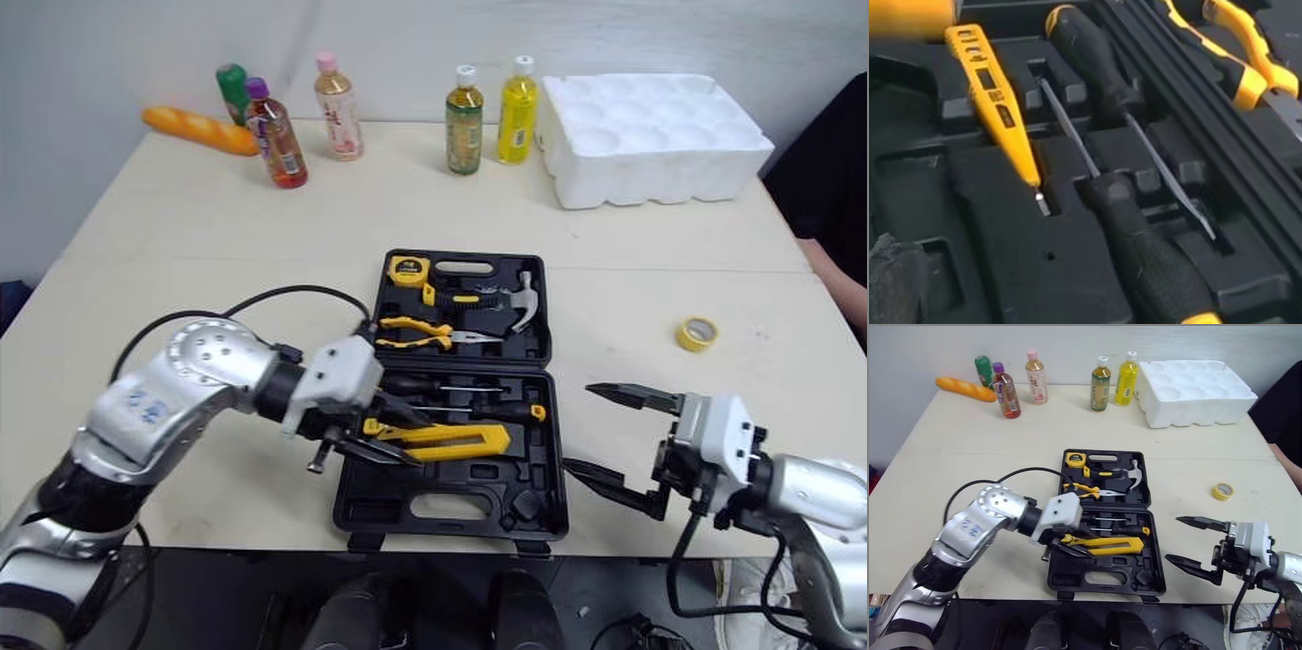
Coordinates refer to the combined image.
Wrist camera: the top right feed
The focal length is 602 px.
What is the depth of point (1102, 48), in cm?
28.2
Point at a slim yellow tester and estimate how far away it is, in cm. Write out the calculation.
Pixel: (991, 100)
Edges: (985, 127), (1019, 111)
Size in pixels = sqrt((1019 - 985)**2 + (127 - 111)**2) = 38 px
Physical size ~ 1.6 cm
Distance = focal length * physical size / size in pixels = 602 * 1.6 / 38 = 25.3 cm
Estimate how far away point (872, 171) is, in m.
0.225
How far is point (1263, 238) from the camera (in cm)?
21.8
